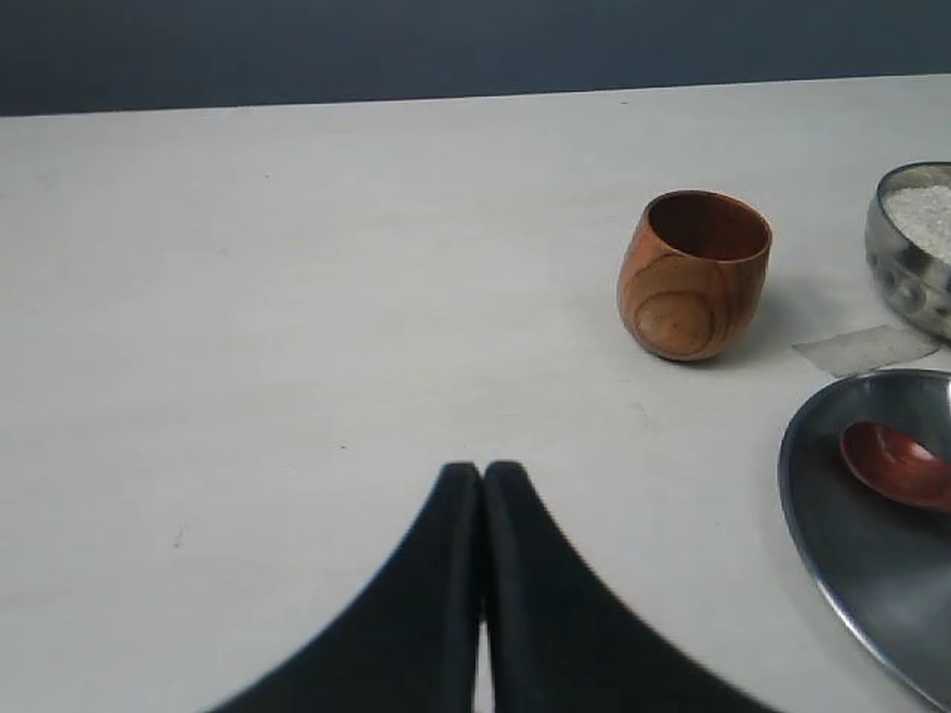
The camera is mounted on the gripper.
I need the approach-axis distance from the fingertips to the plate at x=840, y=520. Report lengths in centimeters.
about 18.6 centimeters
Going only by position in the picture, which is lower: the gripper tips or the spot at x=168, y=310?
the gripper tips
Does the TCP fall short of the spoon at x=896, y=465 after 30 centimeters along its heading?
no
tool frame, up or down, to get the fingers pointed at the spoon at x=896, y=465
down
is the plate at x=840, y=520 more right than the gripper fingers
yes
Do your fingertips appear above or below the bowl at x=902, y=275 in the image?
below
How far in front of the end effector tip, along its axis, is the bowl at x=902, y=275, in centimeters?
about 29.7 centimeters
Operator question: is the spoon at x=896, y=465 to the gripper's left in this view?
no
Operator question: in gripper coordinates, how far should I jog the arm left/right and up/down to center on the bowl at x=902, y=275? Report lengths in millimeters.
right by 239 millimeters, then down by 48 millimeters
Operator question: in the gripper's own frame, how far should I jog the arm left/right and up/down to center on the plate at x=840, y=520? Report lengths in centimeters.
right by 16.7 centimeters, then down by 13.2 centimeters
